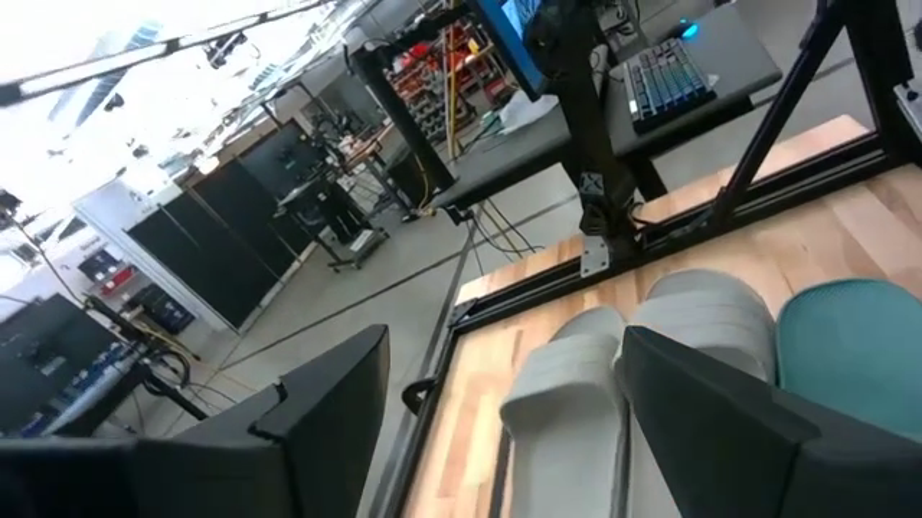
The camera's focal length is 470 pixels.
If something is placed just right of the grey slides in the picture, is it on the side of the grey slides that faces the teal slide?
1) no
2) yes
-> 2
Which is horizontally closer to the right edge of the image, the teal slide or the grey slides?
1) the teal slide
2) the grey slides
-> 1
